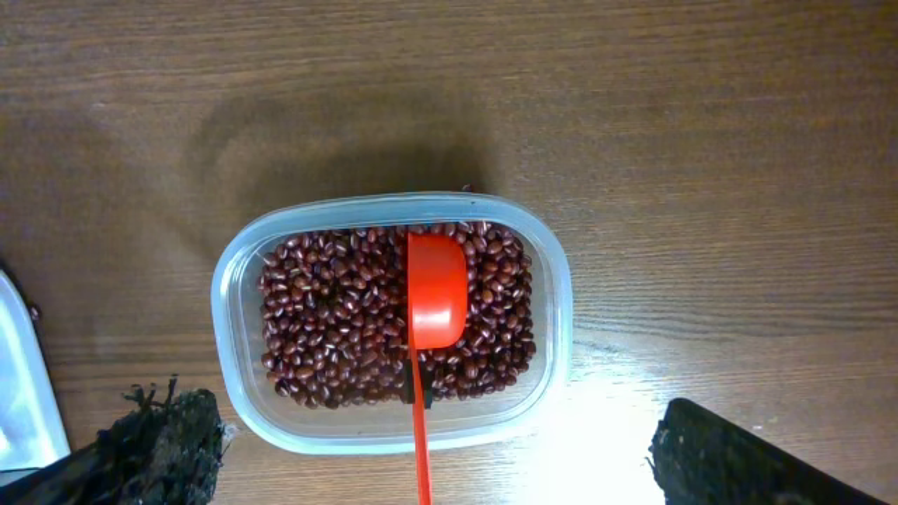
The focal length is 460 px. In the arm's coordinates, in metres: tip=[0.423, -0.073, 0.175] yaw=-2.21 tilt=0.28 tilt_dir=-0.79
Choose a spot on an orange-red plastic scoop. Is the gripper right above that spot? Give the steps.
Orange-red plastic scoop: at (438, 268)
Where the gripper would land: (435, 290)
Offset right in the picture ≈ 0.001 m
Offset up in the picture ≈ 0.008 m
Picture right, in the arm's axes = (cos(yaw), sin(yaw)) = (cos(-2.21), sin(-2.21)) = (-0.597, -0.803)
Picture up, in the arm's axes = (-sin(yaw), cos(yaw)) = (0.803, -0.597)
Move = offset right × picture right + offset up × picture up = 0.001 × (-0.597, -0.803) + 0.008 × (0.803, -0.597) = (0.006, -0.006) m
New position = tip + move = (0.423, -0.073) + (0.006, -0.006) = (0.429, -0.079) m
Distance to move = √(0.006² + (-0.006)²) = 0.008 m
Lined up (within 0.02 m)? 0.008 < 0.02, so yes
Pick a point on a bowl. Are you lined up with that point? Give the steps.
Bowl: at (366, 428)
Where the gripper would land: (435, 290)
Offset right in the picture ≈ -0.033 m
Offset up in the picture ≈ -0.074 m
Picture right, in the arm's axes = (cos(yaw), sin(yaw)) = (cos(-2.21), sin(-2.21)) = (-0.597, -0.803)
Picture up, in the arm's axes = (-sin(yaw), cos(yaw)) = (0.803, -0.597)
Move = offset right × picture right + offset up × picture up = -0.033 × (-0.597, -0.803) + (-0.074) × (0.803, -0.597) = (-0.040, 0.071) m
New position = tip + move = (0.423, -0.073) + (-0.040, 0.071) = (0.383, -0.002) m
Distance to move = √((-0.040)² + 0.071²) = 0.081 m
Lined up (within 0.02 m)? 0.081 ≥ 0.02, so no
